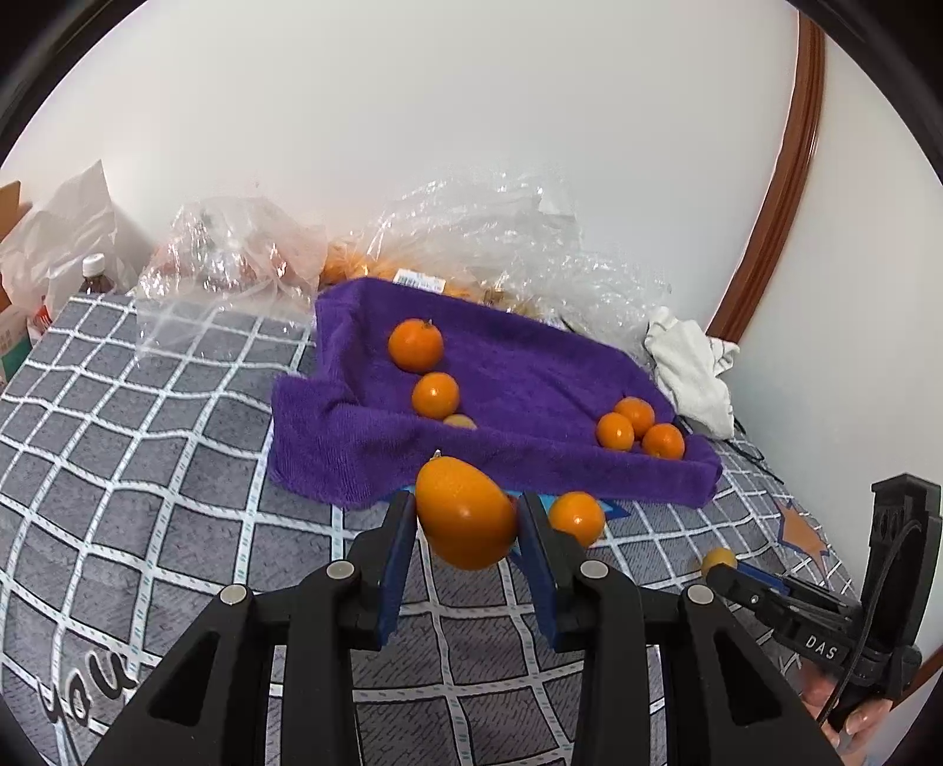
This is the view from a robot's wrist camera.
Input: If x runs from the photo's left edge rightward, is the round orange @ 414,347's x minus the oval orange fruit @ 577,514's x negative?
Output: yes
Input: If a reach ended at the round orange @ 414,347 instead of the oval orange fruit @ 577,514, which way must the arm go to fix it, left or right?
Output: right
